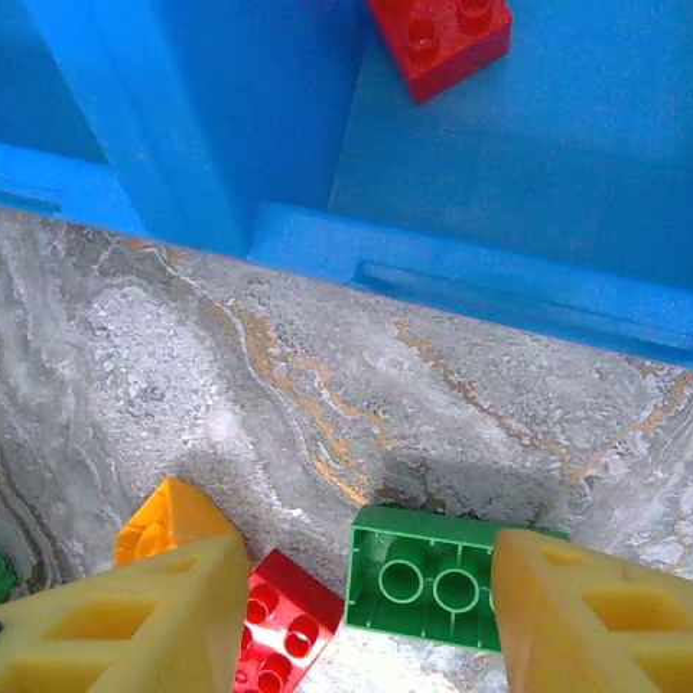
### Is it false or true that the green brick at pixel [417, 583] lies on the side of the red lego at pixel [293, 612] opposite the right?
False

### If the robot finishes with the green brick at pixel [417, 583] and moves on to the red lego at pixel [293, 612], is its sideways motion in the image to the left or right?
Left

